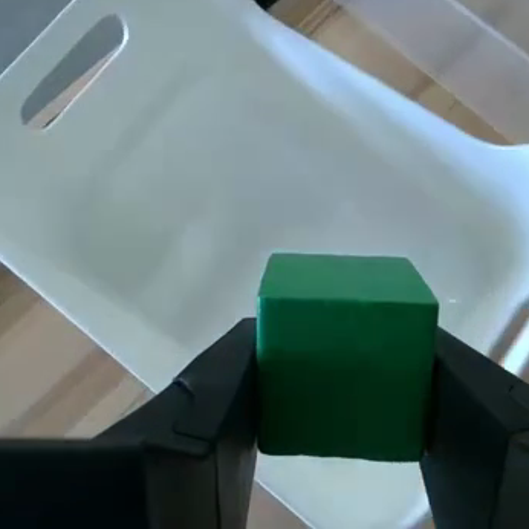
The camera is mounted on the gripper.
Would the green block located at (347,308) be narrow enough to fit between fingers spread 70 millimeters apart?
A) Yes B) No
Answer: A
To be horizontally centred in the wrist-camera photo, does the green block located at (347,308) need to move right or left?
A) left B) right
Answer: A
